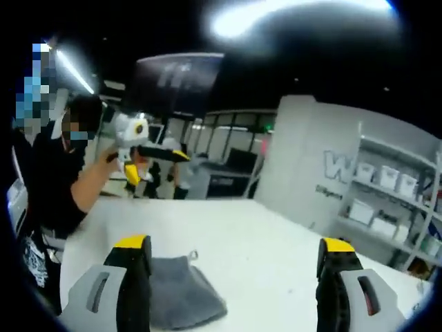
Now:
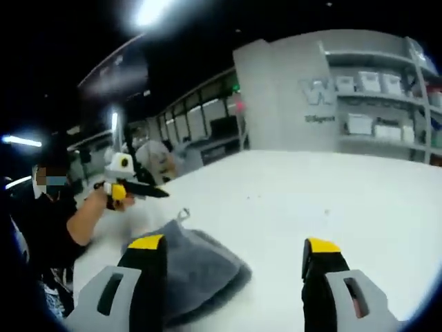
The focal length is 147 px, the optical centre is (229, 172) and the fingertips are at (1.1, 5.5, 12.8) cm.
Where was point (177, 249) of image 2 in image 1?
[181, 279]
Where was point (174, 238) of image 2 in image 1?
[181, 270]
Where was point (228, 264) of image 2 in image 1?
[213, 302]
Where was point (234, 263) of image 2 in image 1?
[217, 303]
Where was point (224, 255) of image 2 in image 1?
[212, 294]
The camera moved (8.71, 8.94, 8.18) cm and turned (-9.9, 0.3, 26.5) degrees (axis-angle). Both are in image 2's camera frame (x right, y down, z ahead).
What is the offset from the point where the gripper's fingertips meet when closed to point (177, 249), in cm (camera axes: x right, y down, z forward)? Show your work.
In image 1: (181, 279)
Lens distortion: too large to triangulate
Depth ≈ 20.0 cm
Right of the camera ≈ -8.4 cm
Down from the camera ≈ 12.2 cm
Offset = (right, down, depth) − fingertips = (-8.4, 12.2, 20.0) − (1.1, 5.5, 12.8) = (-9.5, 6.7, 7.2) cm
Would closing now pinch that exact spot? no
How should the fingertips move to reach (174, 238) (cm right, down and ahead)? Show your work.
In image 1: (181, 270)
Lens distortion: too large to triangulate
Depth ≈ 22.3 cm
Right of the camera ≈ -9.6 cm
Down from the camera ≈ 11.5 cm
Offset = (right, down, depth) − fingertips = (-9.6, 11.5, 22.3) − (1.1, 5.5, 12.8) = (-10.7, 6.0, 9.5) cm
Would closing now pinch that exact spot? no
